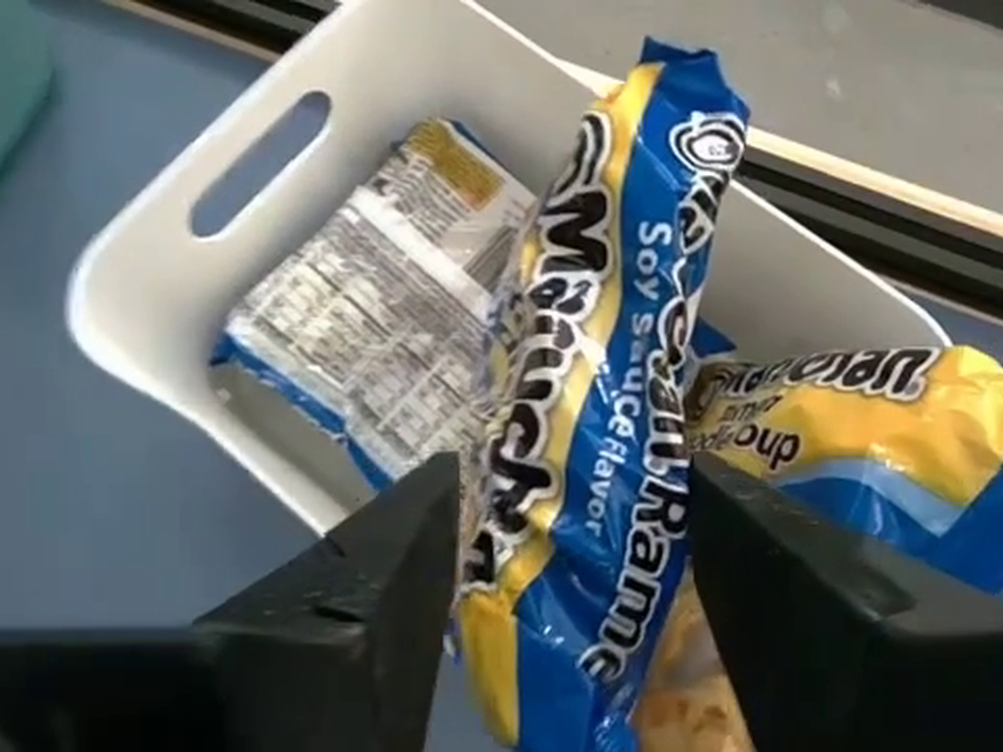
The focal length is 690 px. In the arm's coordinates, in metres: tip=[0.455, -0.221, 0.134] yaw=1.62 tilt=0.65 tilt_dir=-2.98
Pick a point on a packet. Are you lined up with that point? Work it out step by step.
Packet: pixel (575, 556)
Spot straight below the gripper: (587, 490)
Error right in the picture ≈ -0.001 m
Error up in the picture ≈ -0.010 m
Picture right, in the arm's axes = (cos(yaw), sin(yaw)) = (cos(1.62), sin(1.62)) = (-0.049, 0.999)
Picture up, in the arm's axes = (-sin(yaw), cos(yaw)) = (-0.999, -0.049)
Move = error right × picture right + error up × picture up = -0.001 × (-0.049, 0.999) + (-0.010) × (-0.999, -0.049) = (0.010, -0.001) m
New position = tip + move = (0.455, -0.221) + (0.010, -0.001) = (0.465, -0.222) m
Length of the move = √(0.010² + (-0.001)²) = 0.010 m
Lined up (within 0.02 m)? 0.010 < 0.02, so yes
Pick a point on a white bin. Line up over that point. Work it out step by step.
White bin: pixel (408, 61)
Spot straight below the gripper: (587, 490)
Error right in the picture ≈ -0.050 m
Error up in the picture ≈ 0.137 m
Picture right, in the arm's axes = (cos(yaw), sin(yaw)) = (cos(1.62), sin(1.62)) = (-0.049, 0.999)
Picture up, in the arm's axes = (-sin(yaw), cos(yaw)) = (-0.999, -0.049)
Move = error right × picture right + error up × picture up = -0.050 × (-0.049, 0.999) + 0.137 × (-0.999, -0.049) = (-0.134, -0.057) m
New position = tip + move = (0.455, -0.221) + (-0.134, -0.057) = (0.321, -0.278) m
Length of the move = √((-0.134)² + (-0.057)²) = 0.146 m
Already lined up (within 0.02 m)? 0.146 ≥ 0.02, so no
